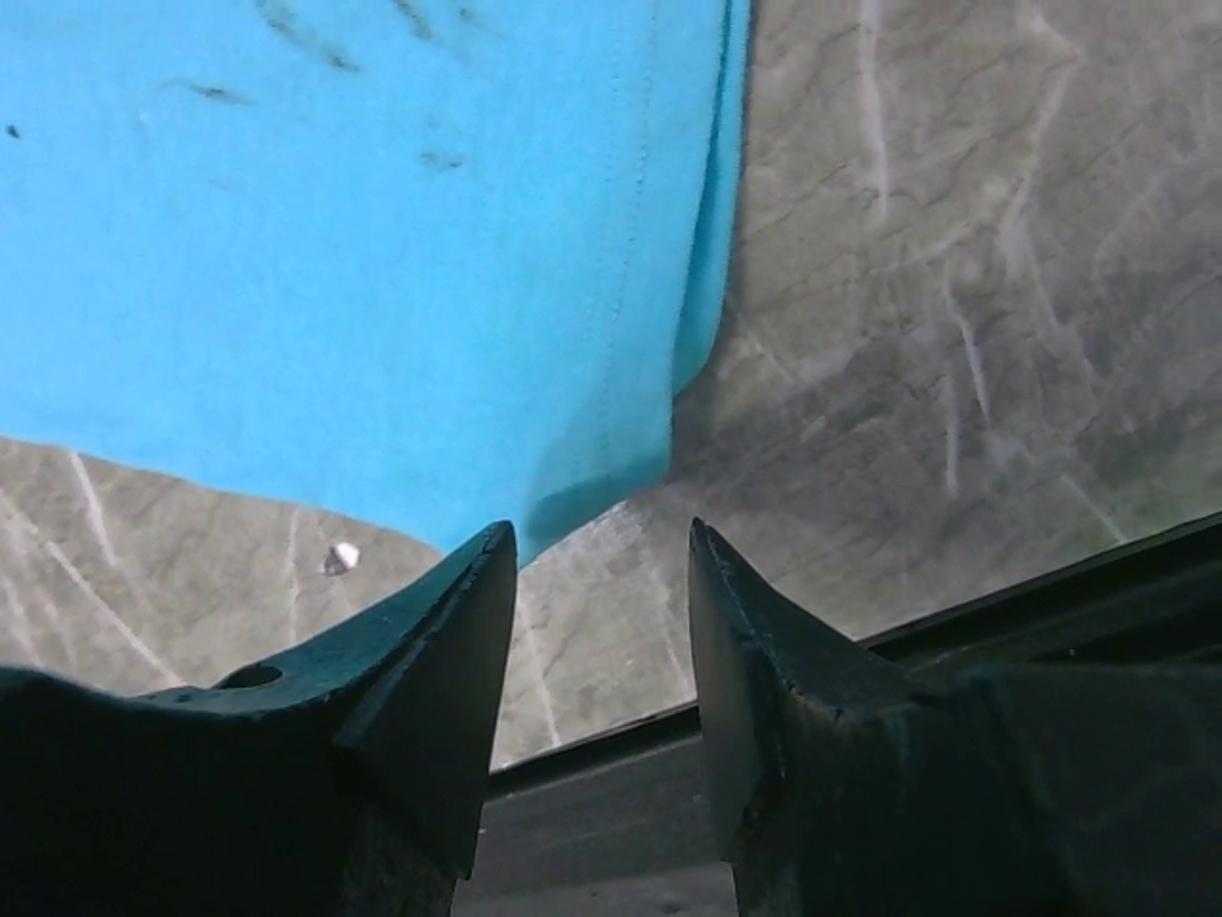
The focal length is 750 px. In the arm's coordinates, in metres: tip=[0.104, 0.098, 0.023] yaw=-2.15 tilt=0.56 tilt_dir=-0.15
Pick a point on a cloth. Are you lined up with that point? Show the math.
Cloth: pixel (375, 262)
Where the gripper would land: (627, 506)
Offset right in the picture: about -0.056 m
Offset up in the picture: about 0.052 m
Picture right, in the arm's axes = (cos(yaw), sin(yaw)) = (cos(-2.15), sin(-2.15)) = (-0.547, -0.837)
Picture up, in the arm's axes = (-sin(yaw), cos(yaw)) = (0.837, -0.547)
Move = offset right * picture right + offset up * picture up = -0.056 * (-0.547, -0.837) + 0.052 * (0.837, -0.547) = (0.074, 0.018) m
Target = tip + move = (0.104, 0.098) + (0.074, 0.018) = (0.178, 0.116) m
Distance to move = sqrt(0.074^2 + 0.018^2) = 0.076 m
Lined up (within 0.02 m)? 0.076 >= 0.02, so no
